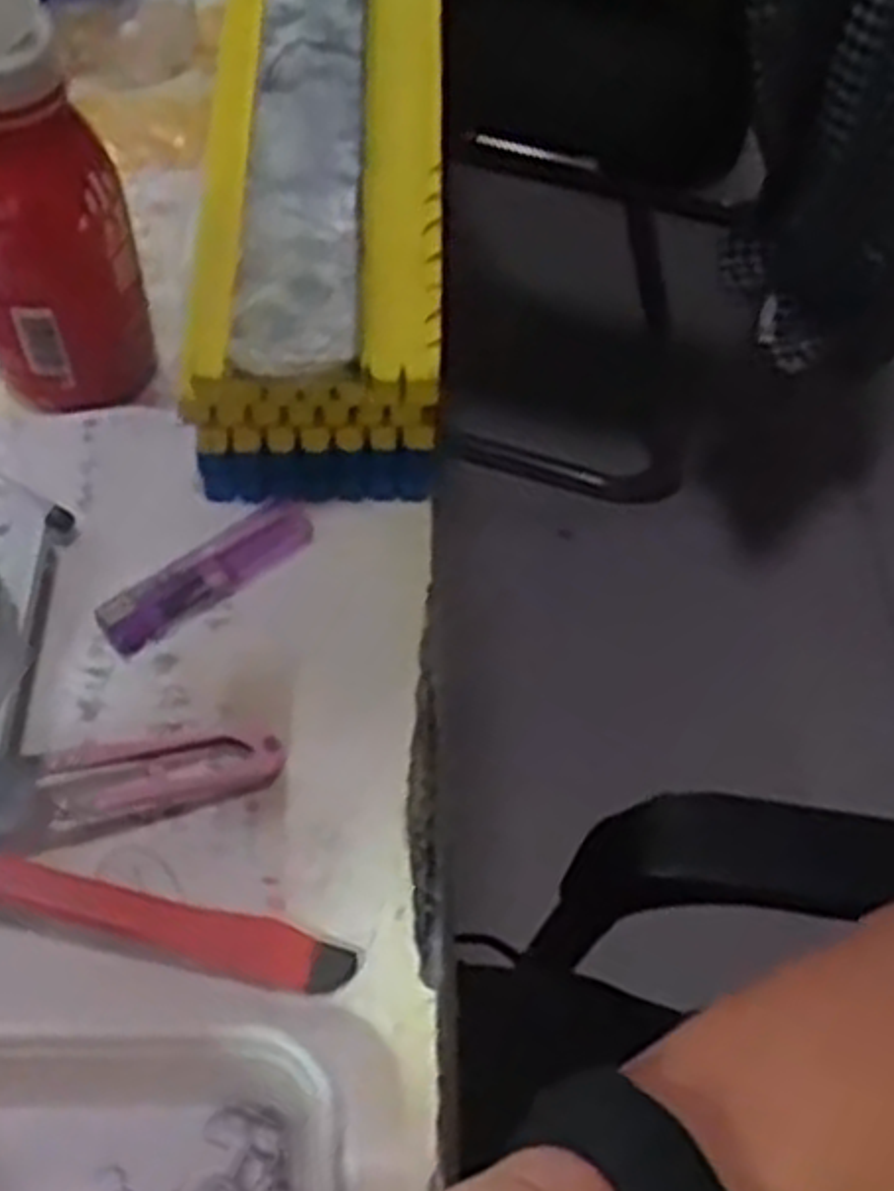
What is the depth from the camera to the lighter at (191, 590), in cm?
47.3
